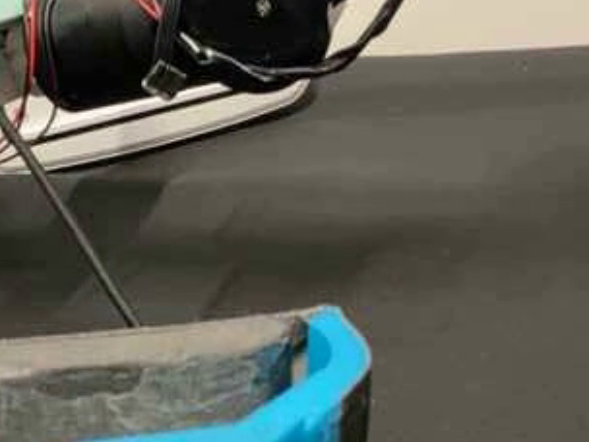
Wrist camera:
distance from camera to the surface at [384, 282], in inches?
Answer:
Maybe 16.9 in.
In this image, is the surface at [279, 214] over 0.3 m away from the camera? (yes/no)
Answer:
Yes
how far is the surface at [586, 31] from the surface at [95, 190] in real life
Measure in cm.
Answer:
Estimated: 40.2 cm.
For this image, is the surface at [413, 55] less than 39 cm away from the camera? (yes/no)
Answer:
No
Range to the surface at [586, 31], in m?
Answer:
That's 0.708 m.
